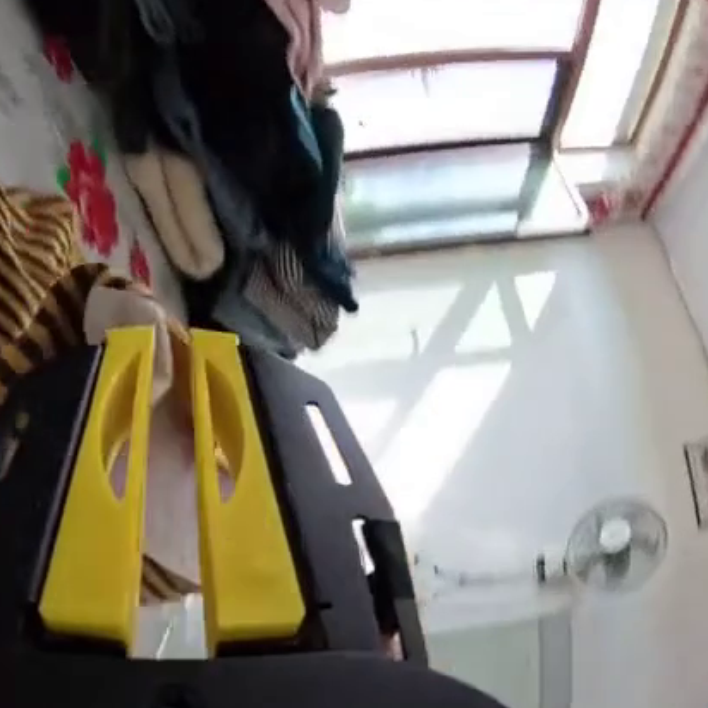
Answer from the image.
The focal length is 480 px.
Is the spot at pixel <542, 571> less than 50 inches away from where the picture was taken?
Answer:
no
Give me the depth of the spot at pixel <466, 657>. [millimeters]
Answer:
The camera is 2470 millimeters from the spot at pixel <466, 657>.
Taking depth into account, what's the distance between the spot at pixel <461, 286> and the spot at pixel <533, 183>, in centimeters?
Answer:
They're about 93.5 centimeters apart.
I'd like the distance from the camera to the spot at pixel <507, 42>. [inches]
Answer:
Close to 95.3 inches.
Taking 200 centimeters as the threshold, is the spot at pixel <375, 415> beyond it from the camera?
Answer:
yes
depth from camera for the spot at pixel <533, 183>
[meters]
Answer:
3.322 meters.
